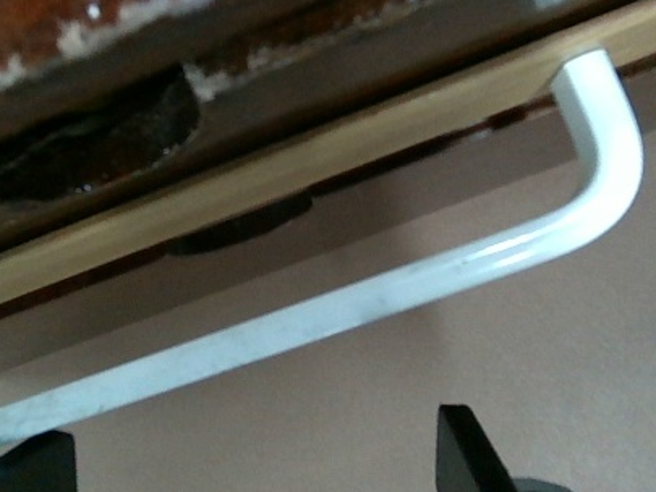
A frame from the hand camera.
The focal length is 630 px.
what depth is point (603, 256) at
Options: 11 centimeters | 39 centimeters | 17 centimeters | 25 centimeters
Answer: 25 centimeters
What's the distance from my viewpoint to point (261, 473)?
Options: 44 centimeters | 27 centimeters
Answer: 27 centimeters
What's the camera depth reading for point (101, 233)?
Options: 19 centimeters | 12 centimeters
Answer: 12 centimeters
